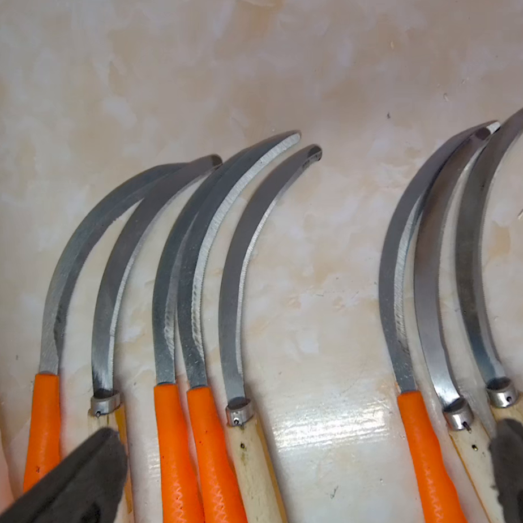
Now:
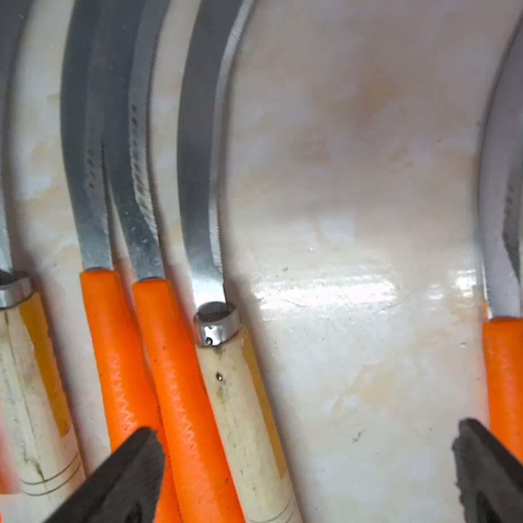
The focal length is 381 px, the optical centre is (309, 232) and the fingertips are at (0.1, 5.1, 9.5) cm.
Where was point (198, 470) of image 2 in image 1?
out of view
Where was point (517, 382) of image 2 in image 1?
[422, 432]
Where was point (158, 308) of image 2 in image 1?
[202, 405]
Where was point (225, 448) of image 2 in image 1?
[245, 503]
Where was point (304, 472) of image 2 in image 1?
out of view
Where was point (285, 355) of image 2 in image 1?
[282, 434]
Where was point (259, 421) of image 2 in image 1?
[267, 479]
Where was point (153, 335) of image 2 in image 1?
[199, 424]
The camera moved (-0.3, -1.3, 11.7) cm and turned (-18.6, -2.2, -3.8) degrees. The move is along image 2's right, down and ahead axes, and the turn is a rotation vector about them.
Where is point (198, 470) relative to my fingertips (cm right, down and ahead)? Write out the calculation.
Match in image 1: out of view, so can't triangulate
Depth by eye ≈ 16.5 cm
Right of the camera ≈ -4.8 cm
Down from the camera ≈ 9.6 cm
Offset = (right, down, depth) − fingertips = (-4.8, 9.6, 16.5) − (0.1, 5.1, 9.5) = (-4.9, 4.5, 7.0) cm
Between the fingers? no
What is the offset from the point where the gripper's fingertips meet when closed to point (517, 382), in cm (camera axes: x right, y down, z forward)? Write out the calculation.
Match in image 1: (422, 432)
Lens distortion: small
Corrected for the turn = (422, 432) rotated by (18.6, 2.2, 3.8) degrees = (417, 301)
Disparity in x = 417 − 517 = -100 px
Pixels from centre = 417 − 309 = 108 px
Depth = (focal length × move right − pixels from centre × move ahead) / disparity = (381 × (-0.3) − 108 × 11.7) / (-100) = (-114.3 − 1263.6) / (-100) = -1377.9 / (-100) = 13.8 cm
Right of the camera ≈ 7.6 cm
Down from the camera ≈ 5.0 cm
Offset = (right, down, depth) − fingertips = (7.6, 5.0, 13.8) − (0.1, 5.1, 9.5) = (7.5, -0.1, 4.3) cm
Between the fingers? no
